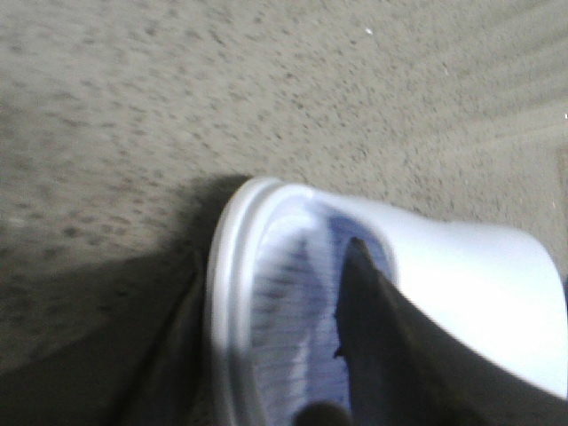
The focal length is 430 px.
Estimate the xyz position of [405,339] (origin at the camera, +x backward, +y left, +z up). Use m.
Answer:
(-0.082, -0.022, -0.027)

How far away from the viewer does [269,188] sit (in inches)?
5.02

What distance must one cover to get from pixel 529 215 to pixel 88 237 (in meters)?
0.313

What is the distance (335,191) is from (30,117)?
4.45 inches

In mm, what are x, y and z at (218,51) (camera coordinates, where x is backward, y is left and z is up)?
(-152, 23, 49)

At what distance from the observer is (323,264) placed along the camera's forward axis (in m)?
0.145

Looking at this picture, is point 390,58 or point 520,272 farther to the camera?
point 390,58

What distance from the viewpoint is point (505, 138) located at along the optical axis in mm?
318

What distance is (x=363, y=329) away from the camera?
0.106 meters

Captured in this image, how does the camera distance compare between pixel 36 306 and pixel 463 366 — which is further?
pixel 36 306

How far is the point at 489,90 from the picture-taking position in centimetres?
31.2

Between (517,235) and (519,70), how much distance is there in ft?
0.741

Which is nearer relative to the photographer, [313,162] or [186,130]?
[186,130]

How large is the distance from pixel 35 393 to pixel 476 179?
0.266 meters

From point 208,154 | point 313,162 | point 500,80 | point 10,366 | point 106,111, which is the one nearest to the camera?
point 10,366

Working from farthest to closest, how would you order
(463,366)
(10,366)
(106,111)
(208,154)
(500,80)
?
(500,80)
(208,154)
(106,111)
(10,366)
(463,366)

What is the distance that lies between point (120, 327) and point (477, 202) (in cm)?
24.3

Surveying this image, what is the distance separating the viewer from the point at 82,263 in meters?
0.111

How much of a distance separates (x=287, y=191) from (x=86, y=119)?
0.058 metres

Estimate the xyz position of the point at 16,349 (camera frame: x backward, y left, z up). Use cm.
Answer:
(-9.9, 6.0, -3.5)

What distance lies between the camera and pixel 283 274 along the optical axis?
0.136 meters

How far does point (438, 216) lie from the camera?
236 mm

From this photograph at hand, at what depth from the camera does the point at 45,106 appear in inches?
4.38
